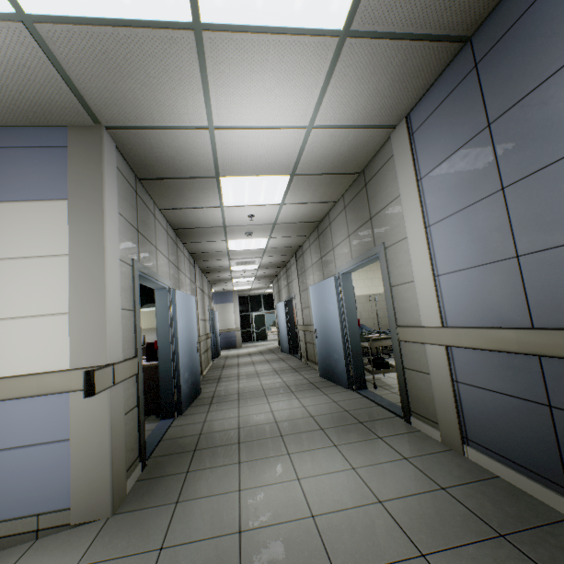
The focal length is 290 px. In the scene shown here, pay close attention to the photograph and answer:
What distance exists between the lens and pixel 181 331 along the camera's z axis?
5.11 m

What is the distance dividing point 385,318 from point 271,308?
12.3 meters

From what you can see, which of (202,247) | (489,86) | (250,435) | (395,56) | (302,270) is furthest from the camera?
(302,270)

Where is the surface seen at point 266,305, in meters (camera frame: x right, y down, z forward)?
(-1.10, 1.67, 20.68)

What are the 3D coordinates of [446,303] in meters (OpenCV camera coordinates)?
(1.51, 0.19, 2.72)

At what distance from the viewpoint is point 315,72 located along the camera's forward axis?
7.71ft

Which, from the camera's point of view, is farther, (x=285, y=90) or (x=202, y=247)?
(x=202, y=247)

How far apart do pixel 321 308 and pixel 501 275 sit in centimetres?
411

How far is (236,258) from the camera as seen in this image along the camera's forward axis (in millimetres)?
8707

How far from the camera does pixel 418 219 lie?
9.73 ft

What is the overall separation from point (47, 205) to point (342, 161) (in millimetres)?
3212

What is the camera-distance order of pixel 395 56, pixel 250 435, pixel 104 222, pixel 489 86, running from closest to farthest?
pixel 489 86, pixel 395 56, pixel 104 222, pixel 250 435

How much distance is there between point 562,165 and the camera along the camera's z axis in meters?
1.69

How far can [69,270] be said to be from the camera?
2477 mm

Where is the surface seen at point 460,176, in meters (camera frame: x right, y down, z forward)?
(1.47, -0.87, 2.43)

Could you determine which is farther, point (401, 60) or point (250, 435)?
point (250, 435)

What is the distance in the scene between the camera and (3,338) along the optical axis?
2.36 meters

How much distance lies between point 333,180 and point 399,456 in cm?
349

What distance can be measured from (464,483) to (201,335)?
23.7 feet

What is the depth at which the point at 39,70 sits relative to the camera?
6.81ft

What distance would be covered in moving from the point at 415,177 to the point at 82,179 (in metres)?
3.14

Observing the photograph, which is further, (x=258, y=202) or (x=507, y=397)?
(x=258, y=202)

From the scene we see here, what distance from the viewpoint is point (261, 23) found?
1915mm
